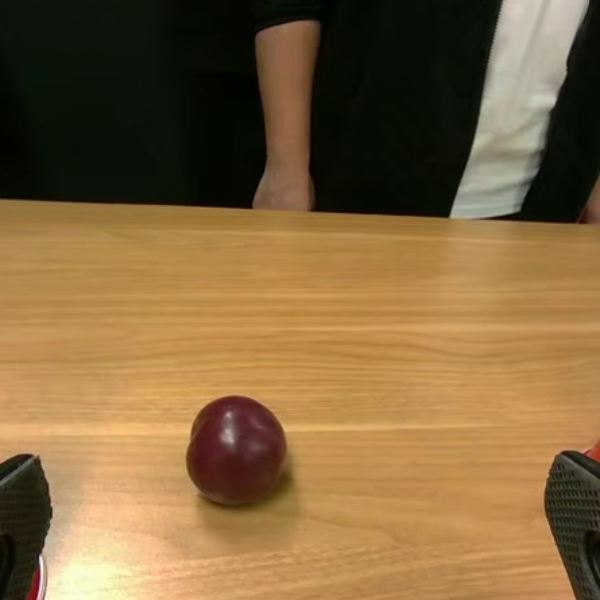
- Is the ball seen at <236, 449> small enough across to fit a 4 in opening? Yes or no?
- yes
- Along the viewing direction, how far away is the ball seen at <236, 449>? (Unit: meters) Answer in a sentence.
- The camera sees the ball seen at <236, 449> at a depth of 0.250 m.
